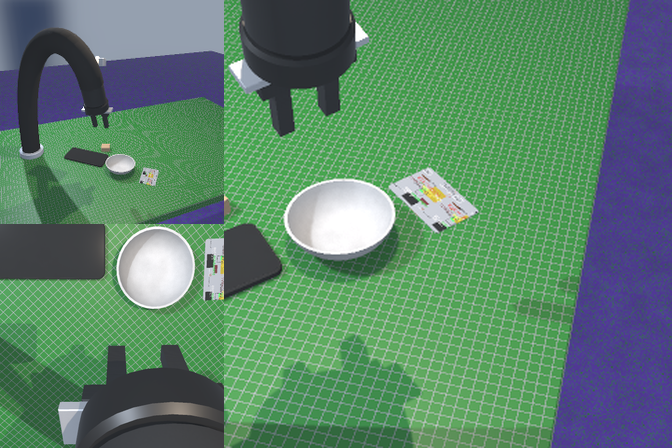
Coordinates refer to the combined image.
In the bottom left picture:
- What is the remaining forward travel for the fingers to reach the card at column 222, row 268? Answer in millimetres.
- About 214 mm along the axis.
- From the tips of the fingers, how far forward along the approach axis is the phone at column 45, row 251? Answer in millimetres.
- The phone at column 45, row 251 is 193 mm ahead.
- With a tolerance of 25 mm, is the gripper pointed at the bowl at column 155, row 267?
- No
- What's the left-right and up-down distance between where the gripper is pointing and the phone at column 45, row 251? Answer in millimetres.
- 113 mm to the left and 38 mm up in the gripper frame.
- Which direction, left or right, aligns the end effector with the card at column 222, row 268?
- Right, judging by the image.
